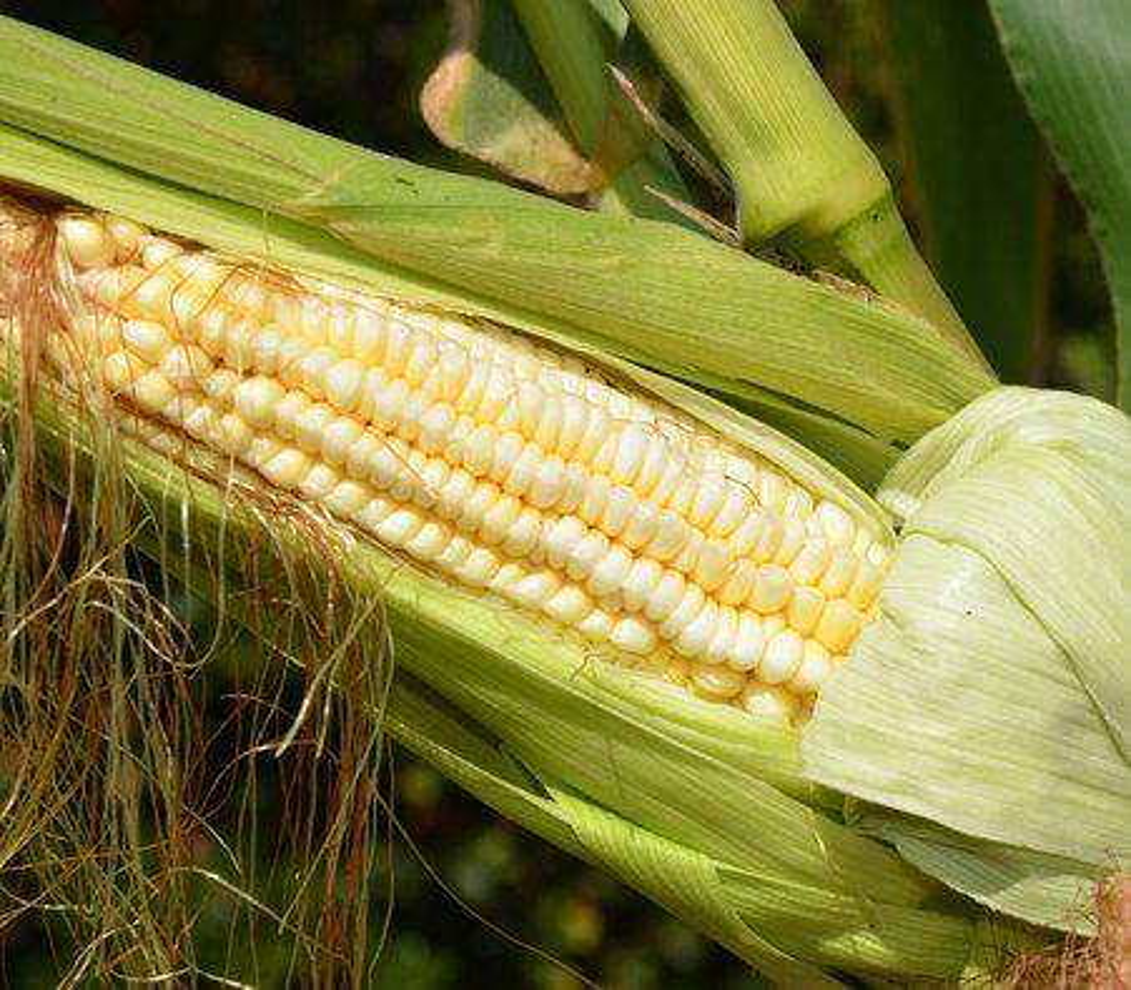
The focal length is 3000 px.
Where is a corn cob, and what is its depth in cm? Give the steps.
Position in the image: (485, 459)
Edge pixels: (56, 264), (853, 632)
Size in pixels = √((853 - 56)² + (632 - 264)²) = 878 px
Actual size ≈ 15.0 cm
Distance = focal length × actual size / size in pixels = 3000 × 15.0 / 878 = 51.3 cm
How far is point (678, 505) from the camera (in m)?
0.52
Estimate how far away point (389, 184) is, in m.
0.51
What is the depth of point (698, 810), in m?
0.52
